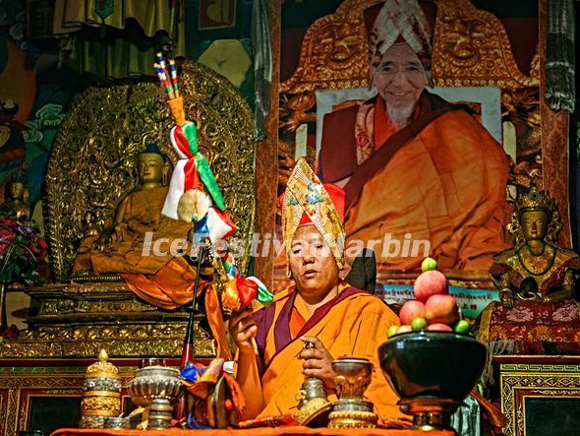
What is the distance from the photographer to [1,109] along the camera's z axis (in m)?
6.56

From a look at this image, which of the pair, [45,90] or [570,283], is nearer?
[570,283]

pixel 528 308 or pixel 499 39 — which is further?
pixel 499 39

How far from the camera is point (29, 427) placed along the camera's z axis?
5.16m

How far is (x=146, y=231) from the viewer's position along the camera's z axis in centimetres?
585

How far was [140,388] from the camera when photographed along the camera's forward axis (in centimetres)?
338

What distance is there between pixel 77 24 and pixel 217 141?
1046mm

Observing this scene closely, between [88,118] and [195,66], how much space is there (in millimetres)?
724

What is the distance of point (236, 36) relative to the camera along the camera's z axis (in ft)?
21.0

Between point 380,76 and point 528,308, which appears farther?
point 380,76

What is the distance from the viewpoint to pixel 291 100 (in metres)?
6.13

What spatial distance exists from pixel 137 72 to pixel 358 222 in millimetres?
1627

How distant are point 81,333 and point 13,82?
202cm

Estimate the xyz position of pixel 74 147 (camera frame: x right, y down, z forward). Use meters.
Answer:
(-1.31, -0.43, 6.26)

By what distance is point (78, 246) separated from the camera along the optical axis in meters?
6.09

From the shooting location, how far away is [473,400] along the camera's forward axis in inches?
160

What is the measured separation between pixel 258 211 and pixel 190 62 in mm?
1088

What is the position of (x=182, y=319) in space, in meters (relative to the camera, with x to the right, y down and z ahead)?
(-0.56, 0.53, 5.37)

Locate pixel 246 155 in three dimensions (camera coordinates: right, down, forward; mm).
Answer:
(-258, -364, 6069)

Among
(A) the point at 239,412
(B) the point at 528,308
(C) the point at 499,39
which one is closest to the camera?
(A) the point at 239,412

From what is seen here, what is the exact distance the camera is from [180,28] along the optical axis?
6161 mm

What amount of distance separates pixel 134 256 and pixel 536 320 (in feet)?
7.21

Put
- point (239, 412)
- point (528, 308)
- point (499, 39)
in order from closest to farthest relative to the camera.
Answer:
point (239, 412)
point (528, 308)
point (499, 39)
